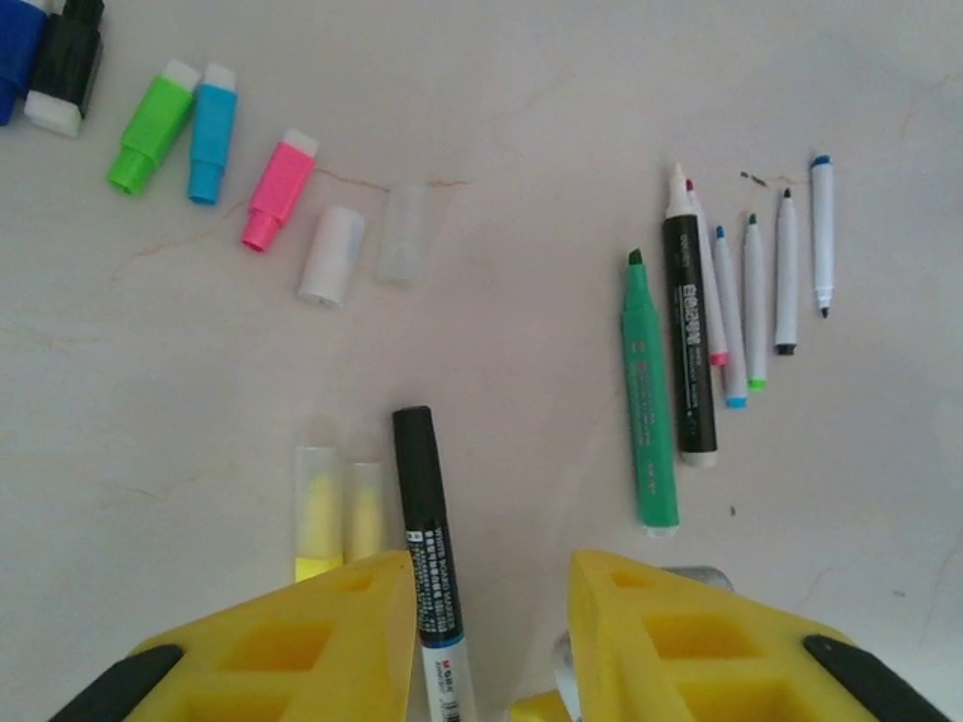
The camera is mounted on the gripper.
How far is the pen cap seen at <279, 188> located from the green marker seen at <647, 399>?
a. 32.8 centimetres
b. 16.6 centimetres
b.
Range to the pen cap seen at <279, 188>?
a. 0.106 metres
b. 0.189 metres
b.
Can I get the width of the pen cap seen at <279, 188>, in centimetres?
1.3 centimetres
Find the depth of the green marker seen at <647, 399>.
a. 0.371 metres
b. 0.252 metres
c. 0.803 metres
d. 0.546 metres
b.
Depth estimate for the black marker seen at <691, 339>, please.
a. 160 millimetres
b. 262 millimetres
b.
